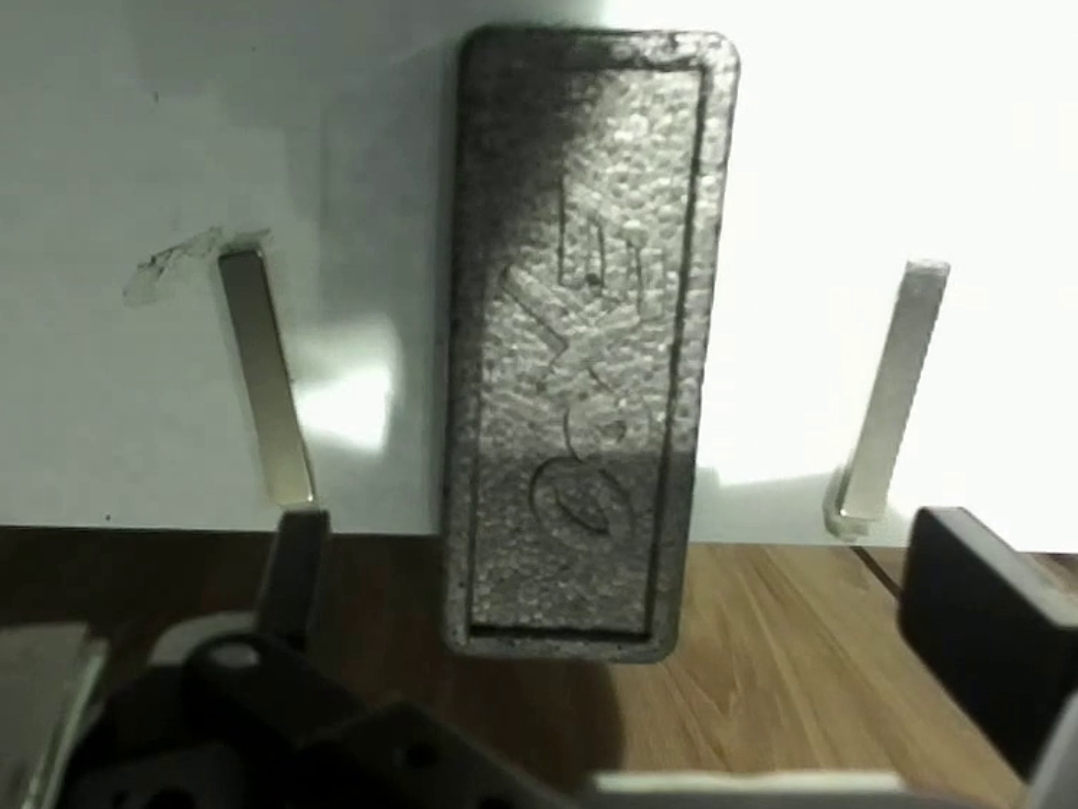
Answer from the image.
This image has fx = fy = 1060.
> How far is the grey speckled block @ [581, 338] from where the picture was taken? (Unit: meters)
0.189 m.
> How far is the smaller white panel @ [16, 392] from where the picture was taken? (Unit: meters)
0.248 m.
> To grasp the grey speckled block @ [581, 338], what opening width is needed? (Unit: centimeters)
It measures about 4.6 cm.
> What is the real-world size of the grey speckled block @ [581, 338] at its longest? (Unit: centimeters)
Around 11.5 cm long.
